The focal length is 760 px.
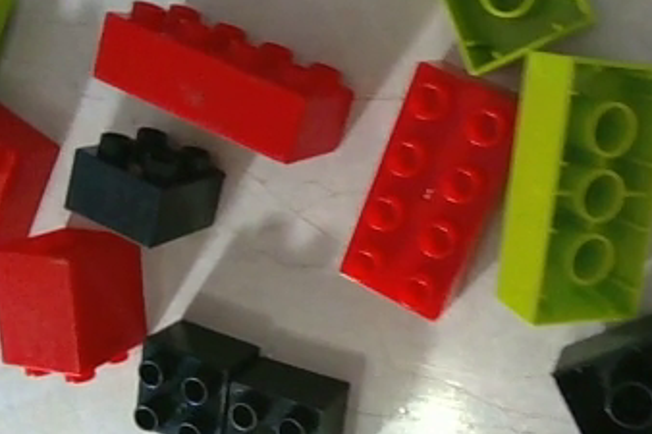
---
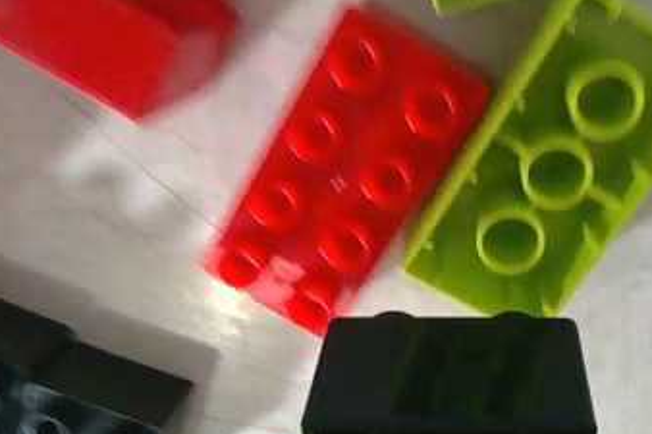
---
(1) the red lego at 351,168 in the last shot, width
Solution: About 0.030 m.
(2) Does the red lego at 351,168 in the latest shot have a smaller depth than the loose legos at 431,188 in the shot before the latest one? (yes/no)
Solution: Yes.
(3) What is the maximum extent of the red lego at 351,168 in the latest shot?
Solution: About 0.063 m.
